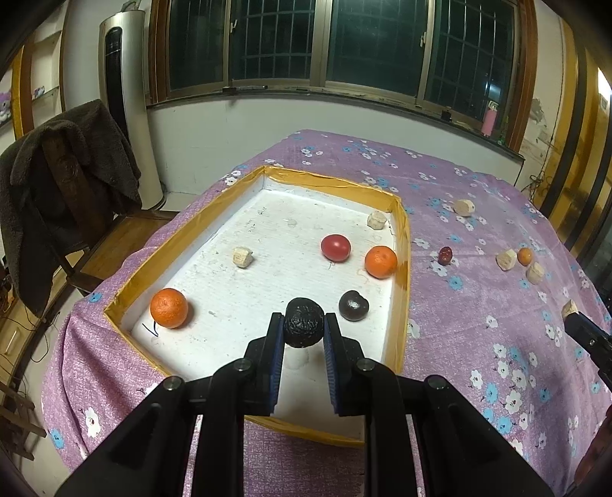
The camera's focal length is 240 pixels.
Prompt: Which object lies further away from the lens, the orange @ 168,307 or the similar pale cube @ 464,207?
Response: similar pale cube

